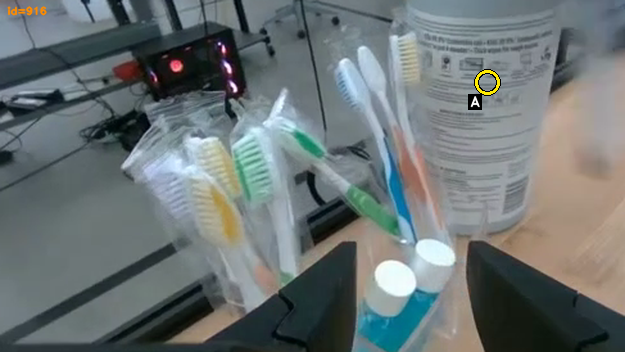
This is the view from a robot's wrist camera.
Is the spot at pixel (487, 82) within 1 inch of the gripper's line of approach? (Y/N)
N
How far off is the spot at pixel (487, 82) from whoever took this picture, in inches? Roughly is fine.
The spot at pixel (487, 82) sits about 10 inches away.
